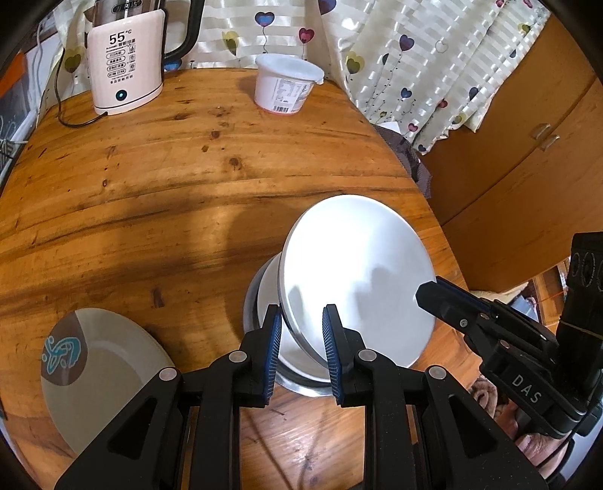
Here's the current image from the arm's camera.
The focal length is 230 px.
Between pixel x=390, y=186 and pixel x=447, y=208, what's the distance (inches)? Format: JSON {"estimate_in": 29.1}
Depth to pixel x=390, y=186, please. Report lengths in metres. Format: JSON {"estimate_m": 0.354}
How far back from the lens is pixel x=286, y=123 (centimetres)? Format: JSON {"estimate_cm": 34.2}
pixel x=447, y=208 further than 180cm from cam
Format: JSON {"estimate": false}
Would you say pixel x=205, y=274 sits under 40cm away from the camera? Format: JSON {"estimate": true}
